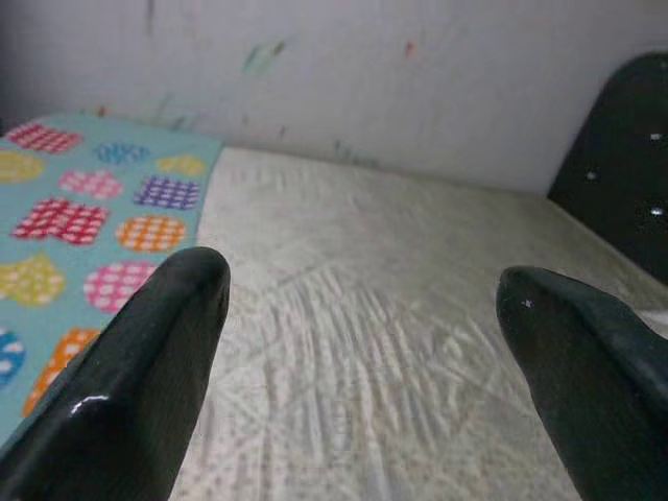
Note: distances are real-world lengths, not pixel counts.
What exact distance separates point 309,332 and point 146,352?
61.2cm

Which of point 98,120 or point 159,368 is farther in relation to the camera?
point 98,120

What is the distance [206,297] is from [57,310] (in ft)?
2.06

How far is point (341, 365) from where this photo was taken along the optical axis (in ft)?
2.04

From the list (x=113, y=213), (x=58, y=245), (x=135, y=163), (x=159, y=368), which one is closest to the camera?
(x=159, y=368)

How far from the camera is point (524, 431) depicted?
0.60 metres

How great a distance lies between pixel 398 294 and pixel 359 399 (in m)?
0.27

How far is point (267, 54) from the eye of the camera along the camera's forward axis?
118.1 cm

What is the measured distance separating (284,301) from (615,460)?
2.188 feet

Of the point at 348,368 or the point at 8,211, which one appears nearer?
the point at 348,368

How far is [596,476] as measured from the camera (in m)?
0.07

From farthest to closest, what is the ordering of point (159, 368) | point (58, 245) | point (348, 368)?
point (58, 245), point (348, 368), point (159, 368)

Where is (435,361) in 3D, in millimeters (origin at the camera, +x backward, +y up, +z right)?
(-675, -176, 153)

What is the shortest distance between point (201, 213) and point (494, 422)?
669 mm

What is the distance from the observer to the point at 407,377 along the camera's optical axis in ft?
2.07

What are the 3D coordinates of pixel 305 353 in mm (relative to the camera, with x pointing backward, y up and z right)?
(-625, -150, -50)

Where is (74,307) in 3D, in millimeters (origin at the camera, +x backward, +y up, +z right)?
(-600, -80, -376)

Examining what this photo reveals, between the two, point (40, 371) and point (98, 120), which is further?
point (98, 120)

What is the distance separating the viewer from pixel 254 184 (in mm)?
1071

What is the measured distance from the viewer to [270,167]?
3.905ft

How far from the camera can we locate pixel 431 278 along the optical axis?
0.89 meters

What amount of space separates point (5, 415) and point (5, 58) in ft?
3.37

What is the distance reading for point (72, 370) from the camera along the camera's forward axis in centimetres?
6.1
